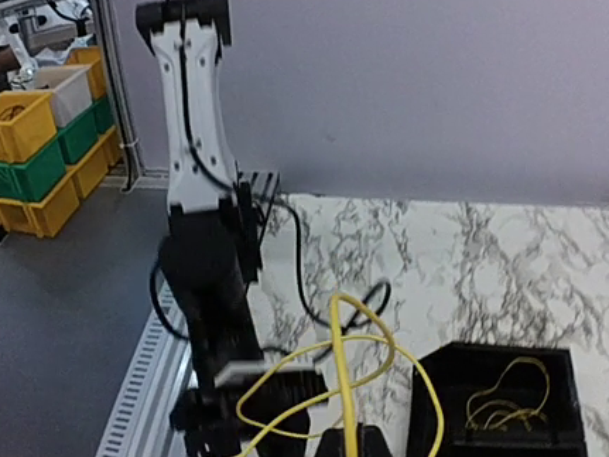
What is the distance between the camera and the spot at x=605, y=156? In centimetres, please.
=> 82.9 centimetres
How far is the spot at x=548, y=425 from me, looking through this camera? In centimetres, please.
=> 48.1 centimetres
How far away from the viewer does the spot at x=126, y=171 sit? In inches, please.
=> 36.6 inches
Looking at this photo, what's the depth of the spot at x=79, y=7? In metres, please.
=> 0.904 metres
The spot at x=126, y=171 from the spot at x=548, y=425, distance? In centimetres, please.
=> 84.7 centimetres
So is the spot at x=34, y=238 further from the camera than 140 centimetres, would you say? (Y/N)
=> N
